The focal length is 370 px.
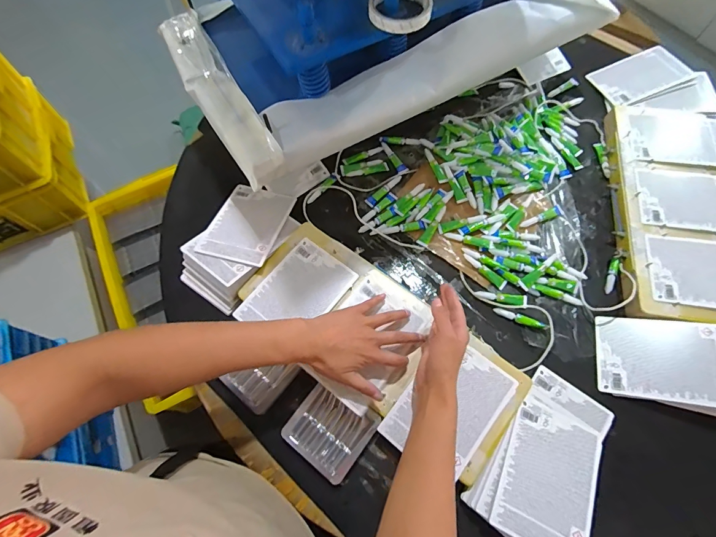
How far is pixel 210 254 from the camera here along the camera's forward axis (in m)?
0.584

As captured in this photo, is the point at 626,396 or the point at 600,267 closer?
the point at 626,396

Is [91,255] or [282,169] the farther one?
[91,255]

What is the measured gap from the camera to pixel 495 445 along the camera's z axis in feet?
1.612

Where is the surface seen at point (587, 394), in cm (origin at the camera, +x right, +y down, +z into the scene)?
(33.7, 18.4, 53.8)

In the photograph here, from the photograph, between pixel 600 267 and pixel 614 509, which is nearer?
pixel 614 509

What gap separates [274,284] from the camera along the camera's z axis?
57.5 cm

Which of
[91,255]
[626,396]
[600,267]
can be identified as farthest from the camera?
[91,255]

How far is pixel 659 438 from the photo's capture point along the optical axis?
49.7 cm

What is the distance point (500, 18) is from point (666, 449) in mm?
670

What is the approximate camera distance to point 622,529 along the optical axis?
0.466 m

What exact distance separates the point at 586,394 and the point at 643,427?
0.076 metres

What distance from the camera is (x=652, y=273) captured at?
1.859ft

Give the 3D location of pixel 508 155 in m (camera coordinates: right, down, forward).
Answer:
(0.274, -0.205, 0.668)

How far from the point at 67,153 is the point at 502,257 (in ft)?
3.400

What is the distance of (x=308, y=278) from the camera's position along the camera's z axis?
1.902ft

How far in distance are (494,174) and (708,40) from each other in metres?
2.094

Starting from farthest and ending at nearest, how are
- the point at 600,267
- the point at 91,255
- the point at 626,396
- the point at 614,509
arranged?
1. the point at 91,255
2. the point at 600,267
3. the point at 626,396
4. the point at 614,509

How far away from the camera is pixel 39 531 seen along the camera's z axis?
8.39 inches

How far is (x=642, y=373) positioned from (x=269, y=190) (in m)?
0.660

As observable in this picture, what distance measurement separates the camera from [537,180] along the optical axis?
0.662 meters

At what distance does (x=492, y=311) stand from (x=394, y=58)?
0.426 m

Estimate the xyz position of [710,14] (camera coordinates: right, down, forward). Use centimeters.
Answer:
(169.9, -122.3, 176.7)
